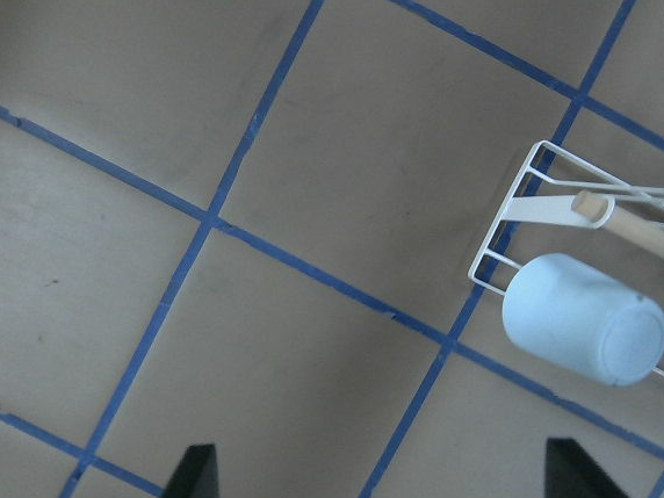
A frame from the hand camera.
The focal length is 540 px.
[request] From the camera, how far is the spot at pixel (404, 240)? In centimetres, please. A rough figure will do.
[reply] 47 centimetres
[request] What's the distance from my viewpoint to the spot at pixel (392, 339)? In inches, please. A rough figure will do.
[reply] 19 inches
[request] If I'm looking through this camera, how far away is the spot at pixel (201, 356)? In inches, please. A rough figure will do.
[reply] 19 inches
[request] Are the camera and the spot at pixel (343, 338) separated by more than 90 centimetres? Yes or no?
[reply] no
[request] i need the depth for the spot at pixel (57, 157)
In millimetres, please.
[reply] 463 millimetres
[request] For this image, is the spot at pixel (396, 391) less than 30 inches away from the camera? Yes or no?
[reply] yes
